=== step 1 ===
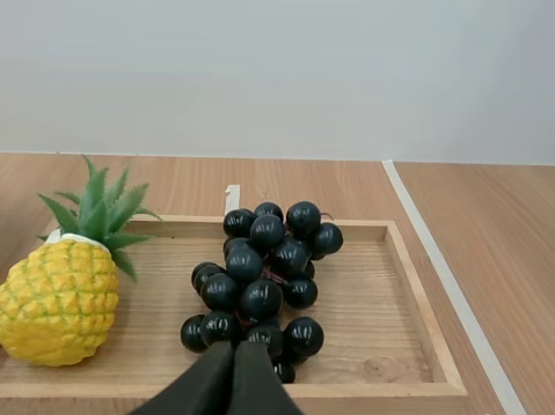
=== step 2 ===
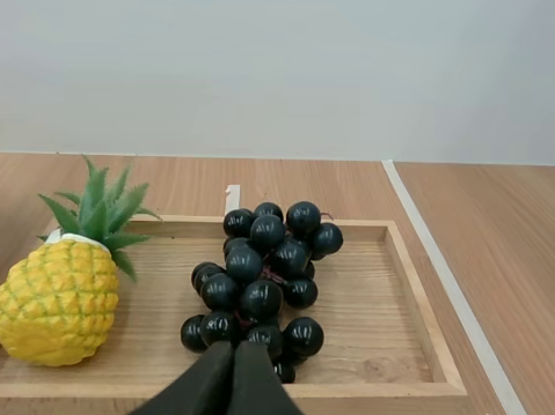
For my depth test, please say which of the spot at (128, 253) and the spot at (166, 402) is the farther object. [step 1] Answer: The spot at (128, 253)
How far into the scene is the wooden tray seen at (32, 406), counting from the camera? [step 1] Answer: Around 21.3 centimeters
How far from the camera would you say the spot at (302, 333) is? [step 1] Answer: Around 22.4 centimeters
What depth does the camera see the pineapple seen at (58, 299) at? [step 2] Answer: Around 21.5 centimeters
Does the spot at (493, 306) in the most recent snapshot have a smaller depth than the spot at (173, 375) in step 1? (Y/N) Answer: N
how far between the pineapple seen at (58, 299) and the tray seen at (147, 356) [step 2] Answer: Around 6.3 centimeters
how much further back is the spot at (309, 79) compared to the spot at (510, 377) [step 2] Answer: Around 19.0 centimeters
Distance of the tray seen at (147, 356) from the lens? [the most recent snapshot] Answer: Around 25.1 centimeters
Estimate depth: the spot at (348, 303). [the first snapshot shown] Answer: Around 29.4 centimeters
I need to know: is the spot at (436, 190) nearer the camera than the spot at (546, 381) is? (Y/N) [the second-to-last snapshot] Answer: N
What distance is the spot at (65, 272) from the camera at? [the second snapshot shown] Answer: Around 22.8 centimeters
